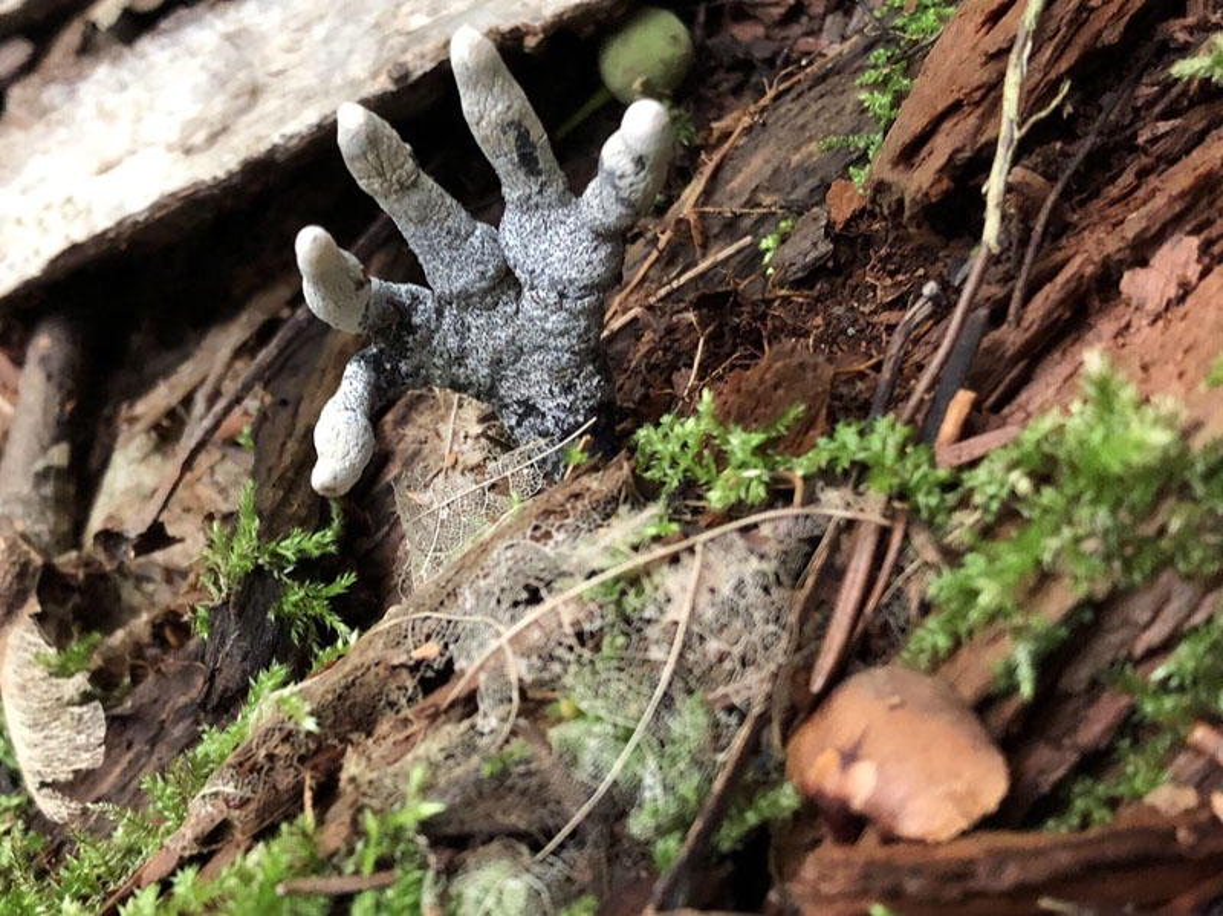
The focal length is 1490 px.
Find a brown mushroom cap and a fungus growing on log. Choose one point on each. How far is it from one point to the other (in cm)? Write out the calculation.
Brown mushroom cap: pixel (899, 756), depth ≈ 14.6 cm
Fungus growing on log: pixel (480, 269), depth ≈ 19.5 cm
Difference across the image ≈ 7.0 cm
Depth difference = 19.5 - 14.6 = 4.9 cm
Total distance = sqrt(difference across the image^2 + depth difference^2) = sqrt(7.0^2 + 4.9^2) = 8.5 cm
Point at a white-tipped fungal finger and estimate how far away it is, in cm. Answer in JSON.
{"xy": [418, 204], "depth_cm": 19.1}
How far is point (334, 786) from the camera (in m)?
0.171
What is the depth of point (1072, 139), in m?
0.194
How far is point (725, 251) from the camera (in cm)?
23.1
